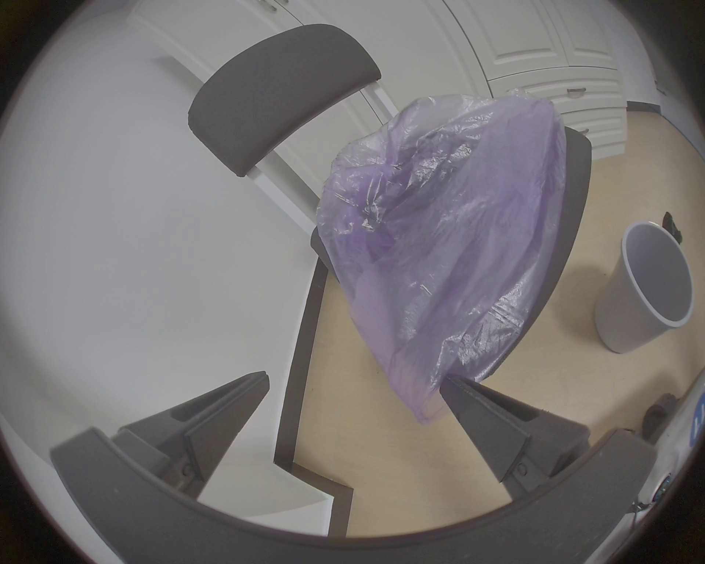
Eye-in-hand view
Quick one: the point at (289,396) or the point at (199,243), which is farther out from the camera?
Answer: The point at (289,396).
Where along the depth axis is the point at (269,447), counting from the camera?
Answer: 50.8 cm.
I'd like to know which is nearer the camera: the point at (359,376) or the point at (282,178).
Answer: The point at (359,376).
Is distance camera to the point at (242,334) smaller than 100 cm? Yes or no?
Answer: Yes.
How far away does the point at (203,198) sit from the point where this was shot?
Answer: 56.4 cm.
